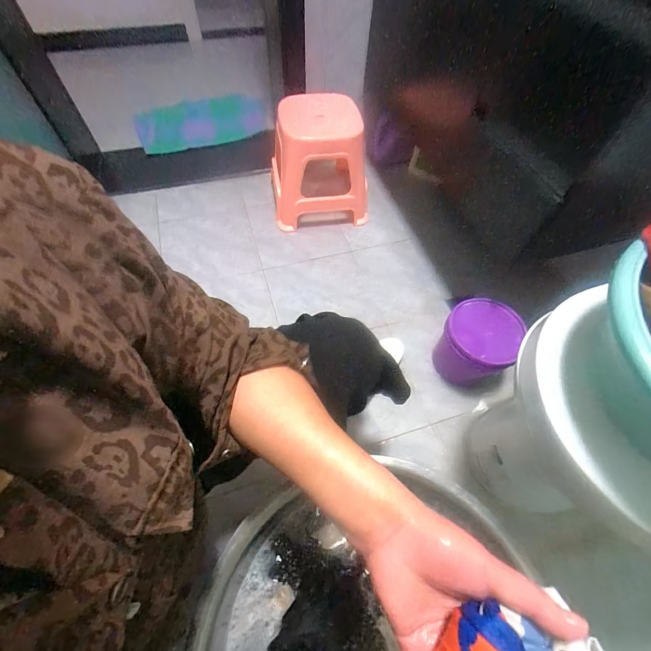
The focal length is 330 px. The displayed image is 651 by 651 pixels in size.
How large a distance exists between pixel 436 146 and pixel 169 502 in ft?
3.898

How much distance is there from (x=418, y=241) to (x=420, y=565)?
41.70 inches

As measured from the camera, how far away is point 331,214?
111.3 centimetres

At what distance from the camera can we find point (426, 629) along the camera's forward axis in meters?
0.242

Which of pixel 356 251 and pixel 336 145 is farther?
pixel 356 251

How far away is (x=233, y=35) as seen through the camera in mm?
1478

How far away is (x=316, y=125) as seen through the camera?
102.6 centimetres

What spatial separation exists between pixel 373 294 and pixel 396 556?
828mm

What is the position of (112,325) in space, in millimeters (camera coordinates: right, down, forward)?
(-122, 0, 187)

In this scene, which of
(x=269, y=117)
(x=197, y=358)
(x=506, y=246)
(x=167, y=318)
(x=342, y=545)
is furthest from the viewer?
(x=269, y=117)

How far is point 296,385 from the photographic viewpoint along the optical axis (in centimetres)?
31.7

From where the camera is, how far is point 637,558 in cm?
65.9

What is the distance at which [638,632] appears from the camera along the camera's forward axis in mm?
610

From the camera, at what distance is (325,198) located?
1.059 m

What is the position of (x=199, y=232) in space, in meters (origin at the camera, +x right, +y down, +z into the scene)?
(-0.426, -0.313, 1.102)

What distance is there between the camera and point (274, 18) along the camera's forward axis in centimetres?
109.8

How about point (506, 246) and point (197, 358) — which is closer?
point (197, 358)

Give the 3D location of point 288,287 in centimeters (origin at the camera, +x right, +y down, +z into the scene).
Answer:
(-12.0, -12.1, 104.1)

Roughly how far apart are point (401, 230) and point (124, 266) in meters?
1.070

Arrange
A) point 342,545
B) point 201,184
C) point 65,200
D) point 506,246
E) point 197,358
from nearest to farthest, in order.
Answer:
1. point 65,200
2. point 197,358
3. point 342,545
4. point 506,246
5. point 201,184

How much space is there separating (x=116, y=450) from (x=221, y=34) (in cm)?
203.1

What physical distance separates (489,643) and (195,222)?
3.962 feet

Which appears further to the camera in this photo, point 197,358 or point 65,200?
point 197,358
